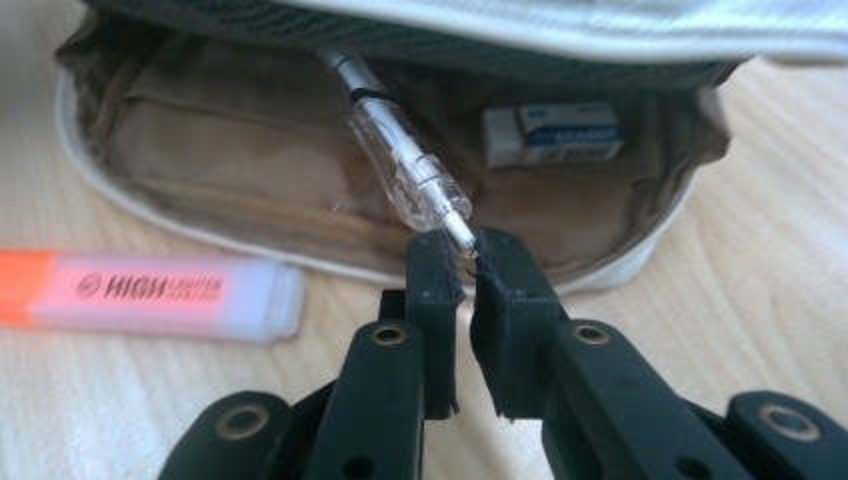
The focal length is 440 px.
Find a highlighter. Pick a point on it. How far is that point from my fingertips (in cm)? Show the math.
Where the fingertips would meet: pixel (457, 264), depth ≈ 11.2 cm
Highlighter: pixel (231, 299), depth ≈ 12.7 cm
Forward = object depth - fingertip depth = 12.7 - 11.2 = 1.5 cm
Right of the fingertips ≈ -6.5 cm
Down from the fingertips ≈ 1.1 cm
Total distance = sqrt(forward^2 + right^2 + down^2) = sqrt(1.5^2 + (-6.5)^2 + 1.1^2) = 6.8 cm
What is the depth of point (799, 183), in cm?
15.0
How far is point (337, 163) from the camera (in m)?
0.154
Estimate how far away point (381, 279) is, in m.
0.139
